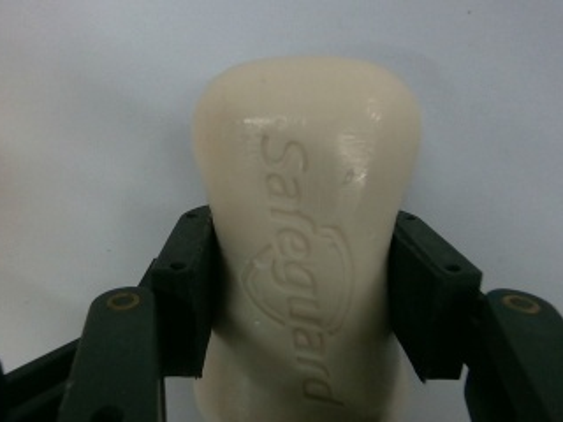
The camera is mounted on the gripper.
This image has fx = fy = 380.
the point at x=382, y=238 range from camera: 0.07 m
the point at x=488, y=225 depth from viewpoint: 0.11 m
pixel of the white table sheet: x=525, y=106
